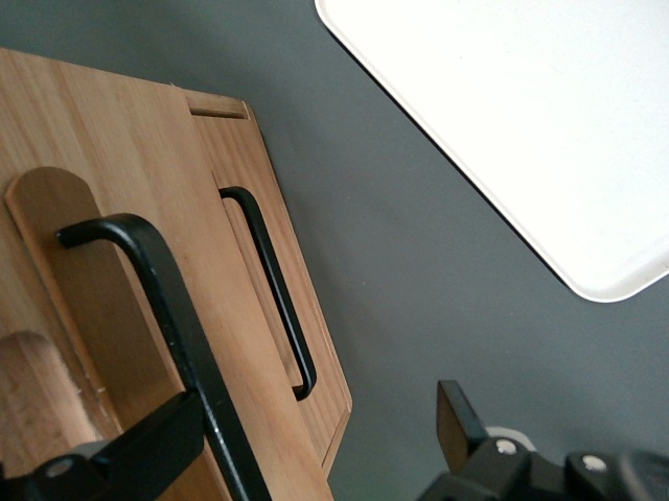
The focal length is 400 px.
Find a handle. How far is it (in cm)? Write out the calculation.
Pixel: (237, 193)
Edge pixels: (234, 187), (310, 391)
Span in pixels = √((310 - 234)² + (391 - 187)²) = 218 px
Physical span ≈ 16.1 cm
Depth = focal length · physical span / span in pixels = 400 · 16.1 / 218 = 29.5 cm
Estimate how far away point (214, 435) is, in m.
0.14
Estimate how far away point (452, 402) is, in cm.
12.0
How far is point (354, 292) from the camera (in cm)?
42.0
